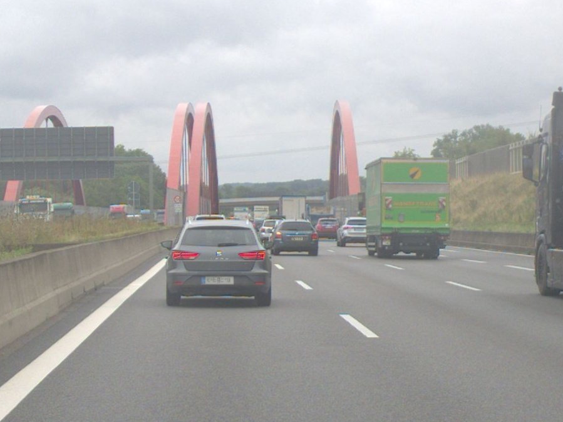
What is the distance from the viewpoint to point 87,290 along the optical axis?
35358 millimetres

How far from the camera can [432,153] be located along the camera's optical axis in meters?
78.8

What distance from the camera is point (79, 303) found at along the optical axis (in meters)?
32.8

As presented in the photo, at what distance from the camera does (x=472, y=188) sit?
78752 millimetres

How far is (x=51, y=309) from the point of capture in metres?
28.0

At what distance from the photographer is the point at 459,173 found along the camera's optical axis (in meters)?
78.8

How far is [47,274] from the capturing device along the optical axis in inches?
1147

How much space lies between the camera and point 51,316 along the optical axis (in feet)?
91.9

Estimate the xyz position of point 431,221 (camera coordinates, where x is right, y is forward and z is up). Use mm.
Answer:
(5493, 78611, -405)

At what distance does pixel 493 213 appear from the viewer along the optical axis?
78622mm

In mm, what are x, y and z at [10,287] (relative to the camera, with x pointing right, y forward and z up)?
(-3068, 24199, -858)
